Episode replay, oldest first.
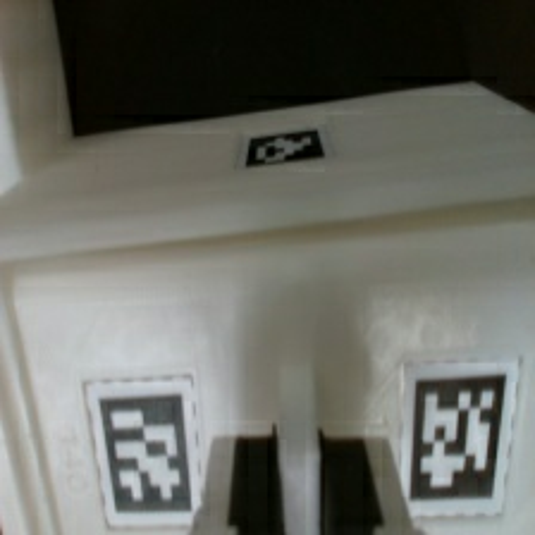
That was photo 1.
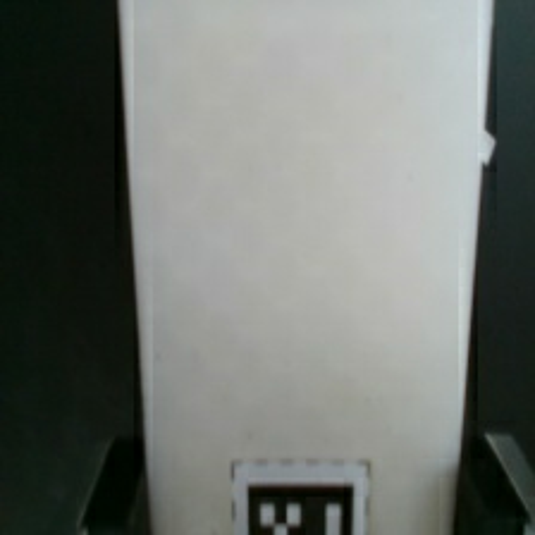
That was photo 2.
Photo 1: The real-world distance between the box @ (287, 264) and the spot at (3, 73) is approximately 8 centimeters.
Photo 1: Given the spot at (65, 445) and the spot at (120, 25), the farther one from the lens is the spot at (120, 25).
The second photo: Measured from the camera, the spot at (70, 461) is 26 centimeters away.
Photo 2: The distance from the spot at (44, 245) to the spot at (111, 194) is 5 centimeters.
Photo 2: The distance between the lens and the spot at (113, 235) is 24 centimeters.
